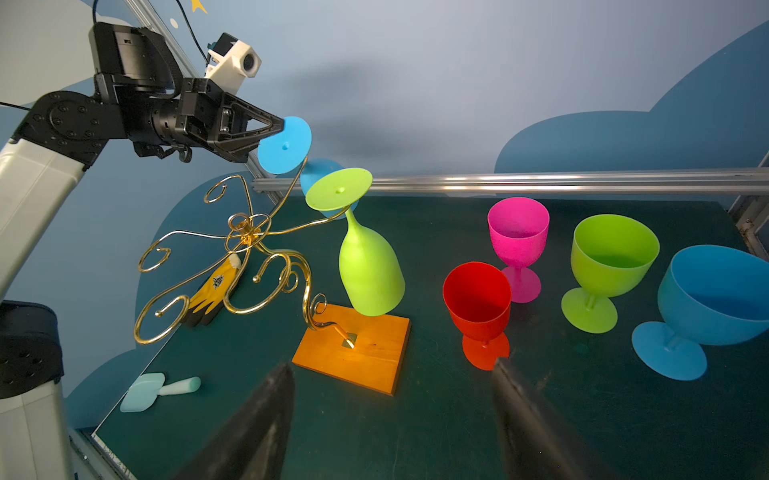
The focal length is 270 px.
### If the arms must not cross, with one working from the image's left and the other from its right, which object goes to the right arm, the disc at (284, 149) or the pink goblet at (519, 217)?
the pink goblet

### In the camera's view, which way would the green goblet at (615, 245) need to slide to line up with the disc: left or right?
left

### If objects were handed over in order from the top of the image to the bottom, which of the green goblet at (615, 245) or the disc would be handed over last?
the green goblet

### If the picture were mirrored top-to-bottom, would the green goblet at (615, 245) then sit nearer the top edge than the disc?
yes

